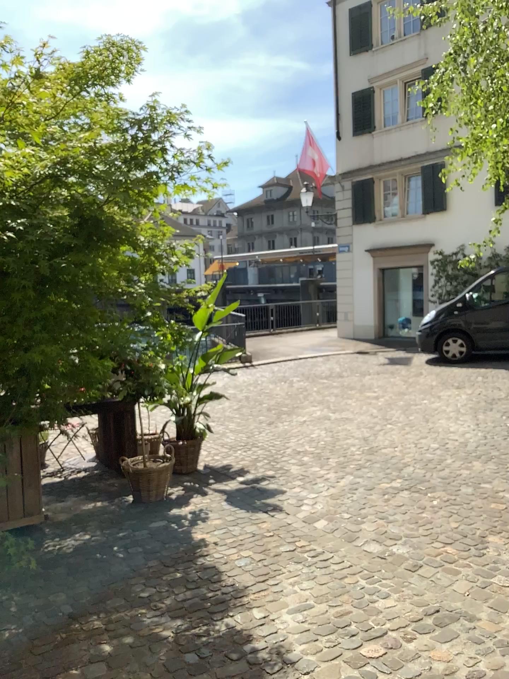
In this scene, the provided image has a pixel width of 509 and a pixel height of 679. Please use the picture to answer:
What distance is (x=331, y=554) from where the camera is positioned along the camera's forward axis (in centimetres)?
338

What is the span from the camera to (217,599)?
2908 millimetres

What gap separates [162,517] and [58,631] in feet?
4.92

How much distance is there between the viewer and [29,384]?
290 centimetres

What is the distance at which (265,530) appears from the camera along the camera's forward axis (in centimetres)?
380

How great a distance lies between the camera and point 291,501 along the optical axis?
14.2ft

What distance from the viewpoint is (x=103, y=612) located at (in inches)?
110

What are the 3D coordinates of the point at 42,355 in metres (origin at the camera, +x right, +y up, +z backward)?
(-1.03, -0.09, -2.77)

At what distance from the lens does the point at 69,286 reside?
285 cm

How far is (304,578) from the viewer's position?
310 centimetres

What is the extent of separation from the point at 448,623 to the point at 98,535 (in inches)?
89.8

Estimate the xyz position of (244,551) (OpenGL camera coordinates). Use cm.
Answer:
(-7, -131, -348)

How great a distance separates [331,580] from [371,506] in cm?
114

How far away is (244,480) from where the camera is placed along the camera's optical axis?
4863 millimetres

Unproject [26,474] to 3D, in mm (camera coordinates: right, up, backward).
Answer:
(-1573, -942, -3916)
